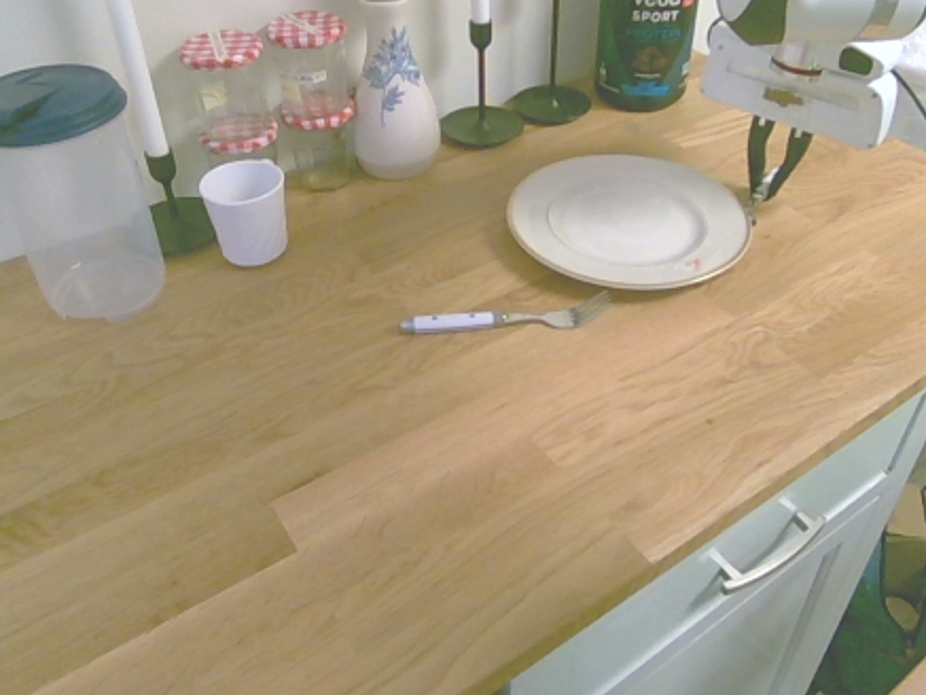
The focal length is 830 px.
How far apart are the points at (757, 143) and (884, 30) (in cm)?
23.0
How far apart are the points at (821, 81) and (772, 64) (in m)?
0.051
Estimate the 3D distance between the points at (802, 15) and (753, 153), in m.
0.262
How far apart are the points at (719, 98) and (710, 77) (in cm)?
2.5
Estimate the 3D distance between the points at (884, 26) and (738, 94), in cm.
21.1
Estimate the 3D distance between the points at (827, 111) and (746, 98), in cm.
8.5
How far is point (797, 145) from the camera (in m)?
0.885
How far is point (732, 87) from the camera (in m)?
0.894
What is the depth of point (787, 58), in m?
0.813
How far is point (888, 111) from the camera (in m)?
0.807
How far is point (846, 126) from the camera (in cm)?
83.3
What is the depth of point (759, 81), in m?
0.871
